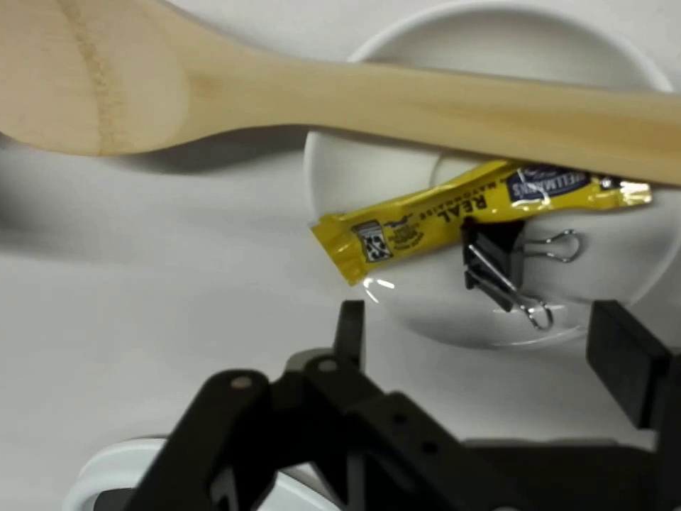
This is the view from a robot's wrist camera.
Estimate how far from the lens the yellow mayonnaise packet seen at (417,220) is.
0.170 m.
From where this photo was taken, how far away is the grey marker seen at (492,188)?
Not in frame.
Give me the depth of the binder clip.
0.169 m.
If you stretched a string from the wooden spoon seen at (495,118) straight to the point at (669,104), how long would it be?
0.043 m.
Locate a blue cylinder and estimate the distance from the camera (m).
No blue cylinder in this image.
